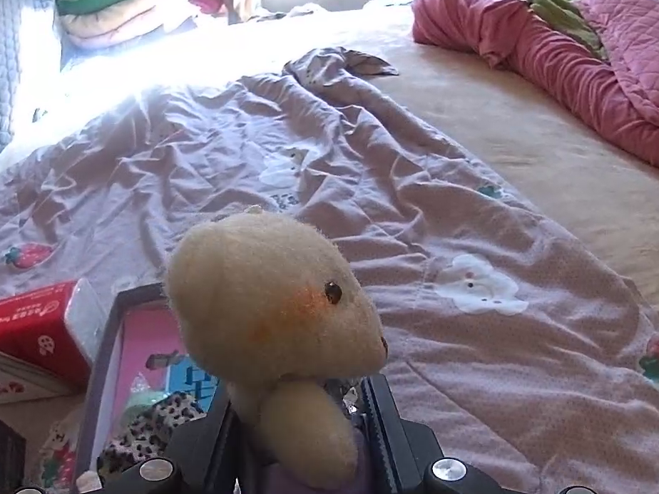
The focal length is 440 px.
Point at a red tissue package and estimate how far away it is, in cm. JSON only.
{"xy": [32, 345], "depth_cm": 33.1}
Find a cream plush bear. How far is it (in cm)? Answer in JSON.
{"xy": [274, 313], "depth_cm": 8.4}
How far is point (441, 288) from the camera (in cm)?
40.0
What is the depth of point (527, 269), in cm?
38.4
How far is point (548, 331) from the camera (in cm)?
32.5
